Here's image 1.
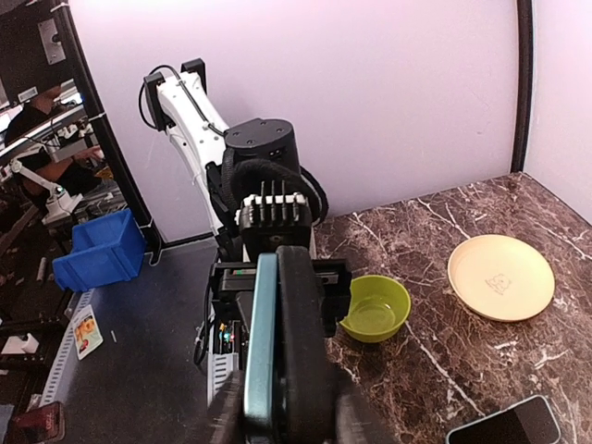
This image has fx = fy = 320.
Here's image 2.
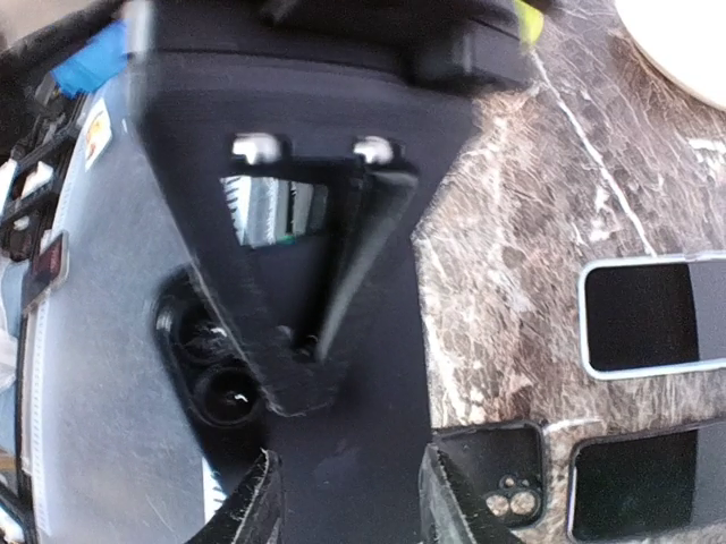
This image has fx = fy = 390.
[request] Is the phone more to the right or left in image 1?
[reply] Right.
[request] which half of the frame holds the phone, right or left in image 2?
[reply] Right.
